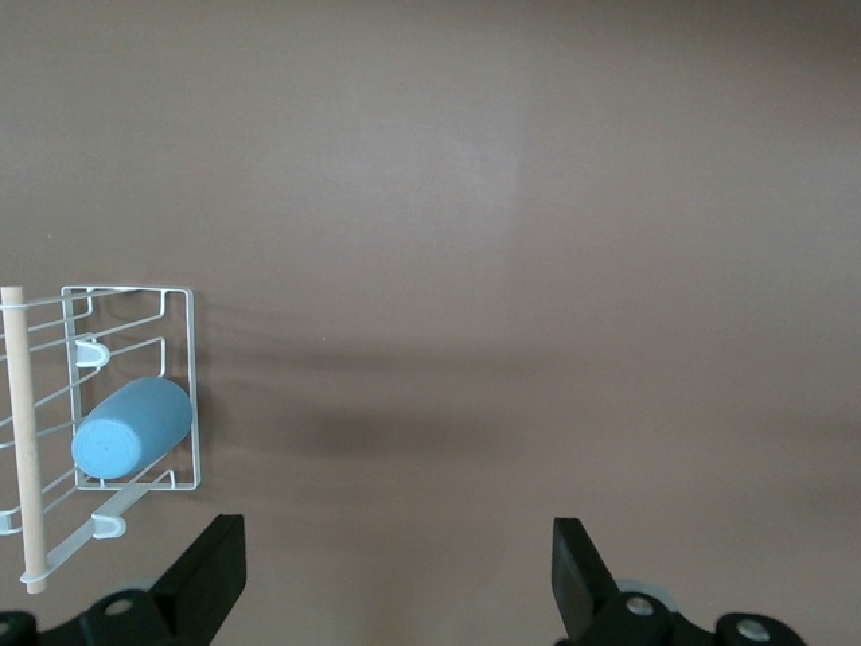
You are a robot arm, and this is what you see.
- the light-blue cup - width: 2.8 in
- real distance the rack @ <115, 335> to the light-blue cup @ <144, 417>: 5.9 in
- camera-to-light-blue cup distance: 18.6 in
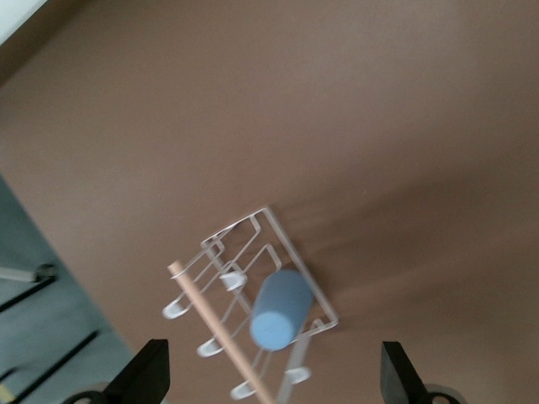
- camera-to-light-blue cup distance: 18.8 in
